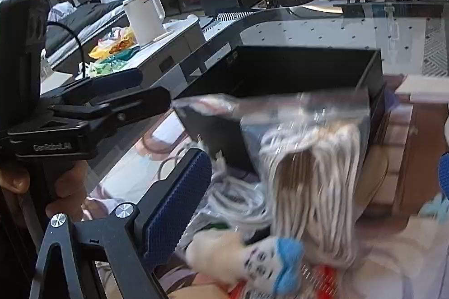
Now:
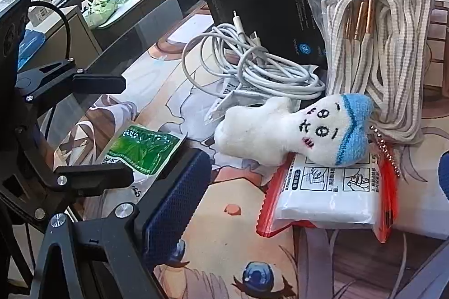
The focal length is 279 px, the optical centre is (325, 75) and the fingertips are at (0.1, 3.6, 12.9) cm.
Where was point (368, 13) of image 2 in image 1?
[300, 166]
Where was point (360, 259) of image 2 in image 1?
out of view
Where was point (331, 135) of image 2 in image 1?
[267, 275]
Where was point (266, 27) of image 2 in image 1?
[229, 147]
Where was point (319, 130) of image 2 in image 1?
[258, 269]
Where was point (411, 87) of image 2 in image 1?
[344, 227]
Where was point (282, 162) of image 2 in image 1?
[237, 282]
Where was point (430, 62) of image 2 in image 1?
[385, 176]
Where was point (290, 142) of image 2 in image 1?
[240, 273]
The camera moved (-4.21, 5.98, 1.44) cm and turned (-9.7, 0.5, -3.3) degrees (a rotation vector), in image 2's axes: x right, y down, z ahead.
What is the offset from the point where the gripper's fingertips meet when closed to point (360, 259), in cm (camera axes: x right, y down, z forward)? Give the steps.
Same point in image 1: out of view, so can't triangulate
Depth ≈ 11.7 cm
Right of the camera ≈ 1.8 cm
Down from the camera ≈ 9.2 cm
From the fingertips = (right, down, depth) − fingertips = (1.8, 9.2, 11.7) − (0.1, 3.6, 12.9) = (1.7, 5.6, -1.2) cm
Between the fingers? no
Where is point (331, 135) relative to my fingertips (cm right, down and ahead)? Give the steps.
Same point in image 1: (267, 275)
Lens distortion: too large to triangulate
Depth ≈ 12.7 cm
Right of the camera = (x − centre x) × depth / focal length = (331 − 325) × 12.7 / 279 = 0.3 cm
Down from the camera = (y − centre y) × depth / focal length = (135 − 75) × 12.7 / 279 = 2.7 cm
From the fingertips = (right, down, depth) − fingertips = (0.3, 2.7, 12.7) − (0.1, 3.6, 12.9) = (0.2, -0.9, -0.2) cm
Between the fingers? yes
